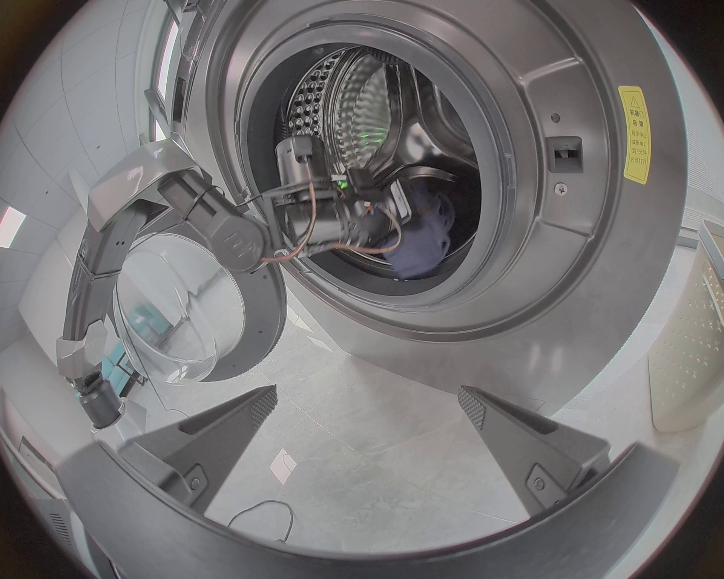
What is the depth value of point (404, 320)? 0.280 m
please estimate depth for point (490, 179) 0.100 m
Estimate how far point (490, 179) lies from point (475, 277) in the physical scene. 0.086 m
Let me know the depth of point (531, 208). 0.096 m
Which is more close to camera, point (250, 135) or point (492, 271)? point (492, 271)
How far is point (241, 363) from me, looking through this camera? 0.389 m
